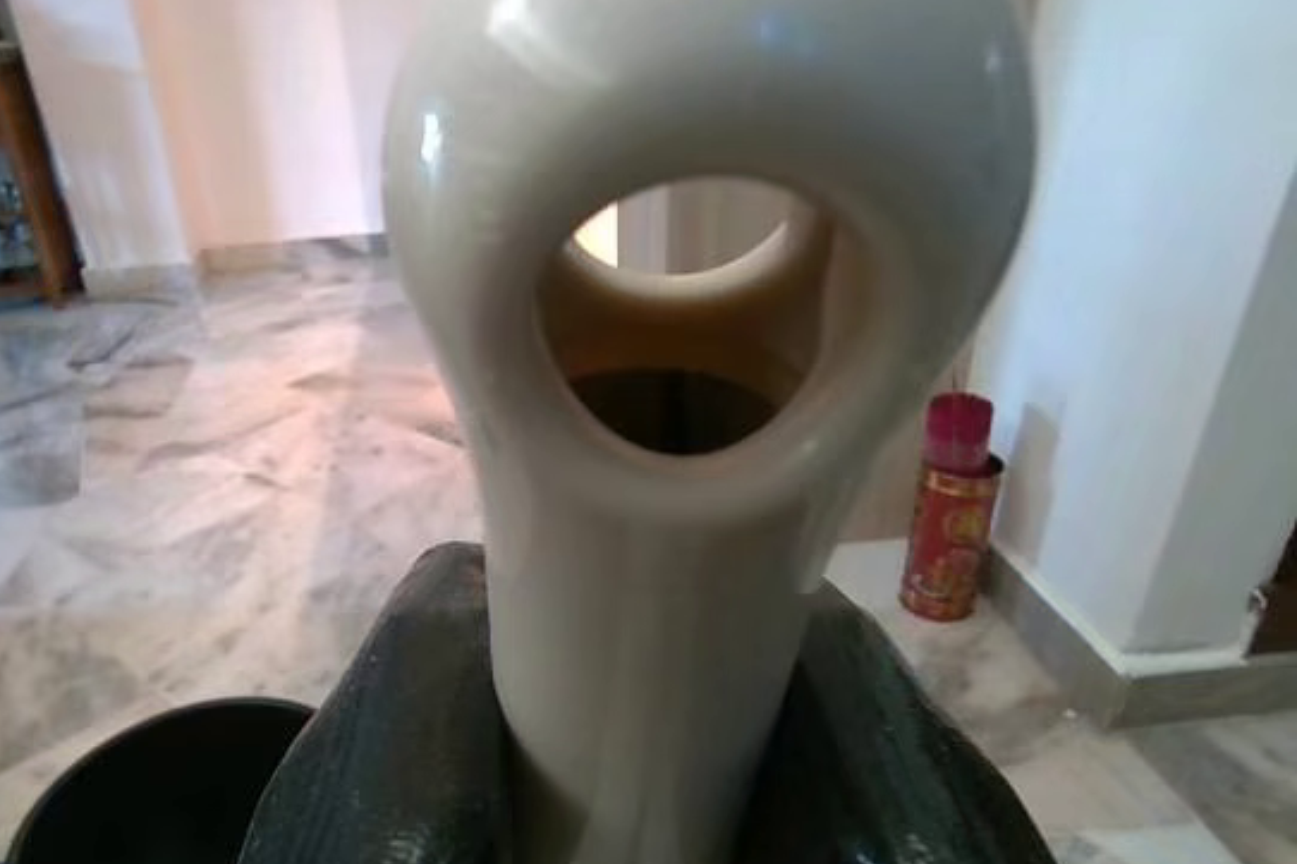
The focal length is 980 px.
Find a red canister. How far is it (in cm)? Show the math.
Position in the image: (951, 503)
Edges: (915, 501), (990, 512)
Apparent span = √((990 − 915)² + (512 − 501)²) = 76 px
Actual span ≈ 9.0 cm
Distance from the camera = focal length × actual span ÷ apparent span = 980 × 9.0 ÷ 76 = 116.1 cm
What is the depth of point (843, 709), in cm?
7.0
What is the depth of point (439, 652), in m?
0.071
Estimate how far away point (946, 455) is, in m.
1.207
